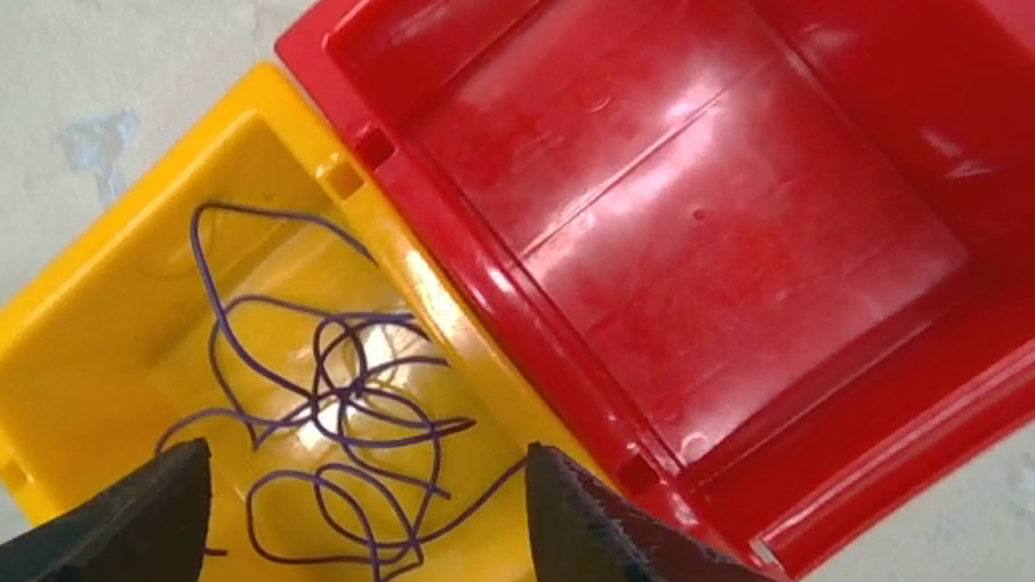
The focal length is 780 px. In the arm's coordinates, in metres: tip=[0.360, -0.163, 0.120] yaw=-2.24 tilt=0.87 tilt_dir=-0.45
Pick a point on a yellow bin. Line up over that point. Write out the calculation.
Yellow bin: pixel (72, 379)
Going straight down, the gripper lands at: (457, 410)
Error right in the image ≈ -0.102 m
Error up in the image ≈ 0.011 m
Image right, in the arm's axes = (cos(yaw), sin(yaw)) = (cos(-2.24), sin(-2.24)) = (-0.620, -0.784)
Image up, in the arm's axes = (-sin(yaw), cos(yaw)) = (0.784, -0.620)
Move = error right * image right + error up * image up = -0.102 * (-0.620, -0.784) + 0.011 * (0.784, -0.620) = (0.072, 0.073) m
New position = tip + move = (0.360, -0.163) + (0.072, 0.073) = (0.432, -0.090) m
Distance to move = sqrt(0.072^2 + 0.073^2) = 0.103 m
Lined up already (within 0.02 m)? 0.103 >= 0.02, so no
